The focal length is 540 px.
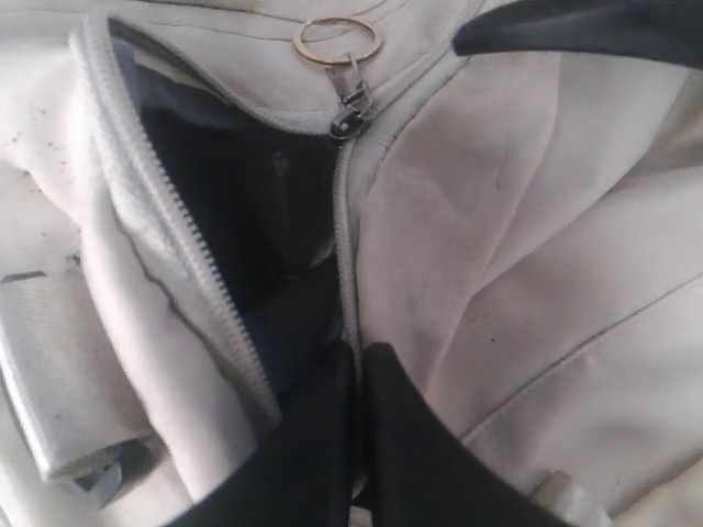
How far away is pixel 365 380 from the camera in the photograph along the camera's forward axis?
10.0 cm

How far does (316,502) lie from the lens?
0.06 m

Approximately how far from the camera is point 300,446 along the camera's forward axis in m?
0.08

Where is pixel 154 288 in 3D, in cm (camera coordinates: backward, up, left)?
(-9.8, -0.9, 3.5)

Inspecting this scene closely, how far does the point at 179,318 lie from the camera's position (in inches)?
3.85

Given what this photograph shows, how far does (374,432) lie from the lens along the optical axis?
3.38 inches

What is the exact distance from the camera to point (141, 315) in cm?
9.5

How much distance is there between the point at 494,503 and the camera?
63mm

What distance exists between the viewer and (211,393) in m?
0.10

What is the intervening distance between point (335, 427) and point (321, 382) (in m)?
0.01

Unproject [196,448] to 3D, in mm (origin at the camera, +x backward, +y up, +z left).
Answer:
(-92, -35, 26)

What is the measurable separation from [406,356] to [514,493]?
69mm

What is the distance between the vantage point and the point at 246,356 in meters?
0.10

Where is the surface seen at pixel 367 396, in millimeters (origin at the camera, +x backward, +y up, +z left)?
(-96, -28, -3)
